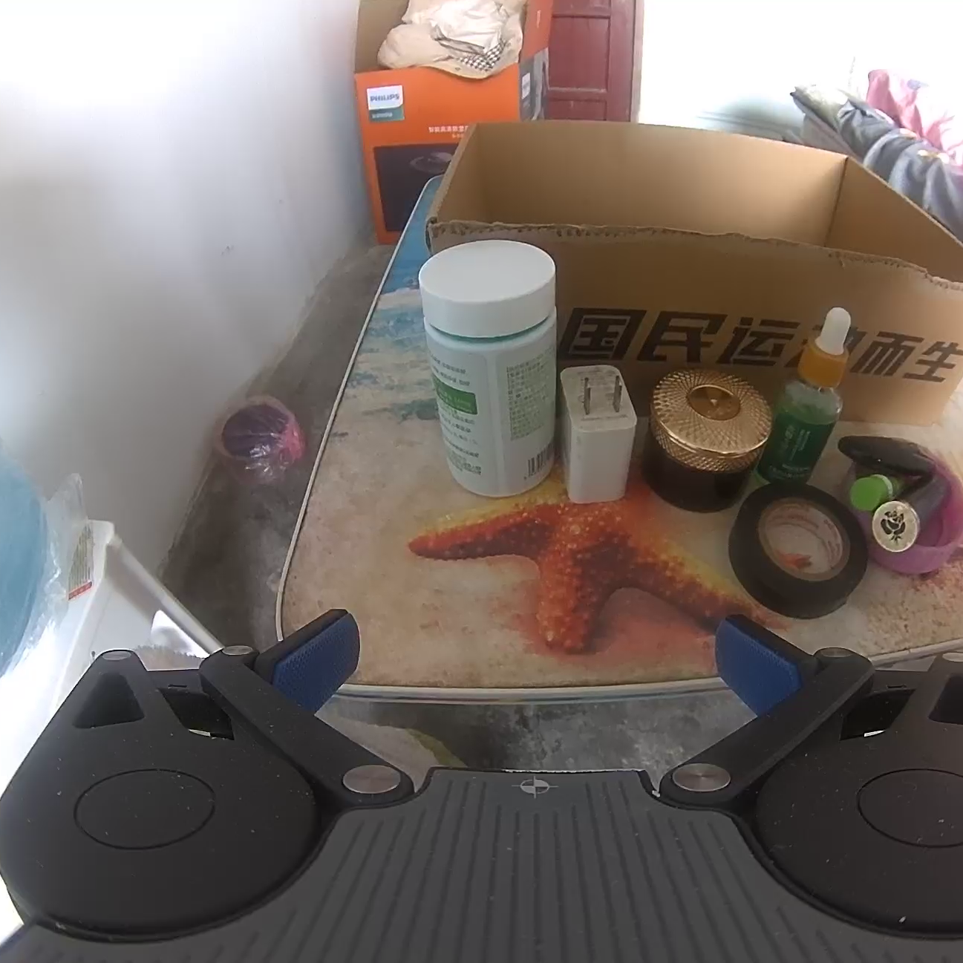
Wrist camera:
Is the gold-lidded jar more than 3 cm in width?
yes
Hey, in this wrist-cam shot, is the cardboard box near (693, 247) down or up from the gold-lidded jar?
up
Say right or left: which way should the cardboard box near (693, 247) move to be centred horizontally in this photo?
left
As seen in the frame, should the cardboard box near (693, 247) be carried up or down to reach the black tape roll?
down
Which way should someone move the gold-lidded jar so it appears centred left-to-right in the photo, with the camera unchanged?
left
